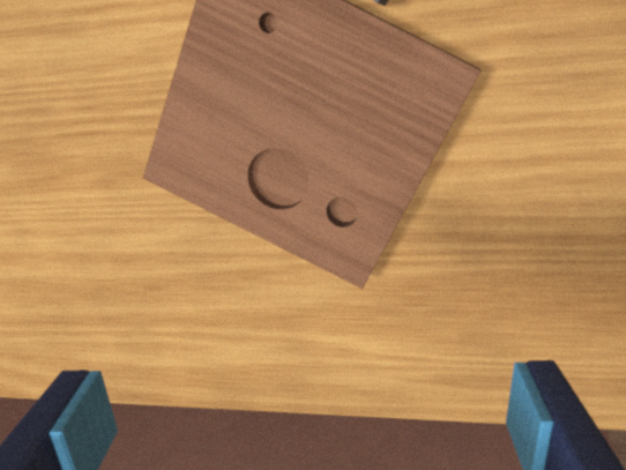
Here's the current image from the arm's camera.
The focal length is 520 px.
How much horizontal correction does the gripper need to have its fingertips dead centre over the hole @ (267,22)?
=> 9.9 cm
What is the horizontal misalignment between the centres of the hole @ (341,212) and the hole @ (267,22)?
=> 9.6 cm
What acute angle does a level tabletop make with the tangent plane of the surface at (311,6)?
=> 0 deg
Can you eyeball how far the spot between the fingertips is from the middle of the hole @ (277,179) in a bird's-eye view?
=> 5.7 cm
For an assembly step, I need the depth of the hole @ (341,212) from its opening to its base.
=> 0.9 cm
